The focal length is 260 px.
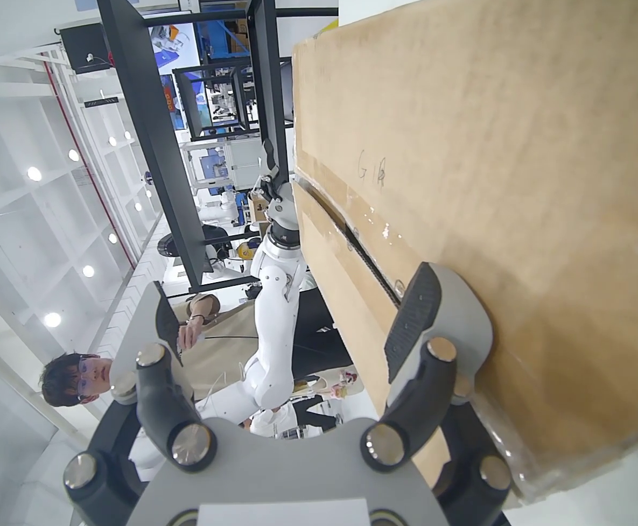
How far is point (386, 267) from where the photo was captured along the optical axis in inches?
5.69

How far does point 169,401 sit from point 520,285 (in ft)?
0.326

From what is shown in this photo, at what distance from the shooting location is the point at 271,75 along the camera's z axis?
1.949ft

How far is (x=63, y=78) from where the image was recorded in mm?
3359

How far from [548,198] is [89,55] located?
4.186m

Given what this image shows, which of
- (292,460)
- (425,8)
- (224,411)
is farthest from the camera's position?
(224,411)

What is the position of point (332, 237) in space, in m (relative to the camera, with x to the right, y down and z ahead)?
(0.010, -0.021, 0.217)

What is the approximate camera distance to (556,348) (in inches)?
2.66

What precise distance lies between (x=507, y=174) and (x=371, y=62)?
0.091 m

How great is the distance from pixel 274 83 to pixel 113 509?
29.64 inches

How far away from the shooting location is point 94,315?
13.618ft

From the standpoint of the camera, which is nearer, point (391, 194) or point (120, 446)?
point (120, 446)

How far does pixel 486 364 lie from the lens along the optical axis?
0.090m

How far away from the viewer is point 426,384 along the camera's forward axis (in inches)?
2.75

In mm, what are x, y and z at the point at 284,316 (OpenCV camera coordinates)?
(-72, 106, 517)

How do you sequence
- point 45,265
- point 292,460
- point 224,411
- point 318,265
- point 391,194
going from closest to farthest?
point 292,460
point 391,194
point 318,265
point 224,411
point 45,265

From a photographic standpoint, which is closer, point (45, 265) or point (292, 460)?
point (292, 460)

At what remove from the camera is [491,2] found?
0.198 feet

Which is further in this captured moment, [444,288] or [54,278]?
[54,278]

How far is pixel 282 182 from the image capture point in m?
0.407

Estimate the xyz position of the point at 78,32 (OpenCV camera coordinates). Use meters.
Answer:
(-2.574, -2.469, 2.221)

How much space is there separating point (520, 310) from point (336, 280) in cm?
16.7
